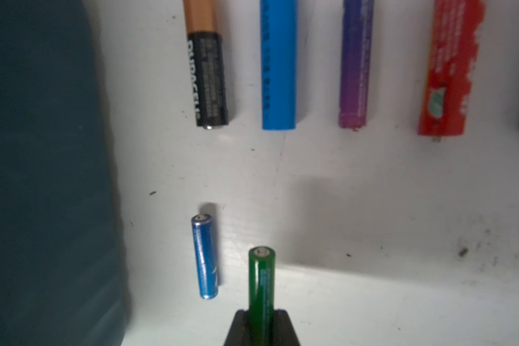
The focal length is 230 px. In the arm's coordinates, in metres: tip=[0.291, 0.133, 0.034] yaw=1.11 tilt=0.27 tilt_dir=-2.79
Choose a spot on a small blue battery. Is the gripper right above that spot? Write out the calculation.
Small blue battery: at (205, 258)
Going straight down, the gripper lands at: (255, 323)
Offset right in the picture: about -0.029 m
Offset up in the picture: about 0.014 m
Picture right, in the arm's axes = (cos(yaw), sin(yaw)) = (cos(1.11), sin(1.11)) = (0.445, 0.896)
Picture up, in the arm's axes = (-sin(yaw), cos(yaw)) = (-0.896, 0.445)
Move = offset right * picture right + offset up * picture up = -0.029 * (0.445, 0.896) + 0.014 * (-0.896, 0.445) = (-0.025, -0.020) m
New position = tip + move = (0.291, 0.133) + (-0.025, -0.020) = (0.266, 0.113) m
Distance to move = sqrt((-0.025)^2 + (-0.020)^2) = 0.032 m
Lined up (within 0.02 m)? 0.032 >= 0.02, so no
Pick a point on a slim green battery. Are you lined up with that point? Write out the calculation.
Slim green battery: at (261, 283)
Going straight down, the gripper lands at: (255, 323)
Offset right in the picture: about 0.003 m
Offset up in the picture: about 0.024 m
Picture right, in the arm's axes = (cos(yaw), sin(yaw)) = (cos(1.11), sin(1.11)) = (0.445, 0.896)
Picture up, in the arm's axes = (-sin(yaw), cos(yaw)) = (-0.896, 0.445)
Move = offset right * picture right + offset up * picture up = 0.003 * (0.445, 0.896) + 0.024 * (-0.896, 0.445) = (-0.020, 0.013) m
New position = tip + move = (0.291, 0.133) + (-0.020, 0.013) = (0.271, 0.146) m
Distance to move = sqrt((-0.020)^2 + 0.013^2) = 0.024 m
Lined up (within 0.02 m)? 0.024 >= 0.02, so no
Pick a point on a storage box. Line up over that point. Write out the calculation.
Storage box: at (19, 167)
Going straight down, the gripper lands at: (255, 323)
Offset right in the picture: about -0.077 m
Offset up in the picture: about 0.062 m
Picture right, in the arm's axes = (cos(yaw), sin(yaw)) = (cos(1.11), sin(1.11)) = (0.445, 0.896)
Picture up, in the arm's axes = (-sin(yaw), cos(yaw)) = (-0.896, 0.445)
Move = offset right * picture right + offset up * picture up = -0.077 * (0.445, 0.896) + 0.062 * (-0.896, 0.445) = (-0.090, -0.041) m
New position = tip + move = (0.291, 0.133) + (-0.090, -0.041) = (0.201, 0.092) m
Distance to move = sqrt((-0.090)^2 + (-0.041)^2) = 0.099 m
Lined up to begin with (within 0.02 m)? 0.099 >= 0.02, so no
